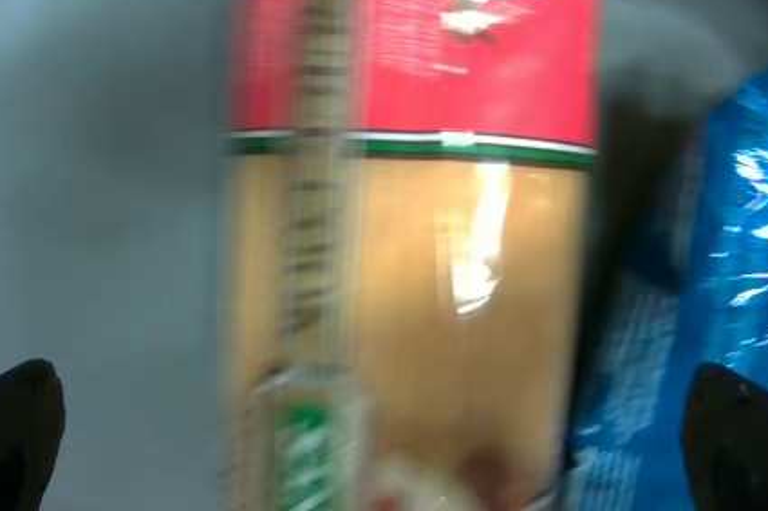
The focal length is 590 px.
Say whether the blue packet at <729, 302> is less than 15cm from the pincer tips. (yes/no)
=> Yes
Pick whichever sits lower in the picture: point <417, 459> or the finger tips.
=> Point <417, 459>
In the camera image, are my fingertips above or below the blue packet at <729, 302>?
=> Below
